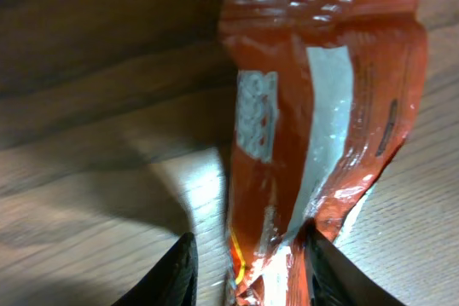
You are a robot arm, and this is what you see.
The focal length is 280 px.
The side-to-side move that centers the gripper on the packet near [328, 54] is 2.1 centimetres right.
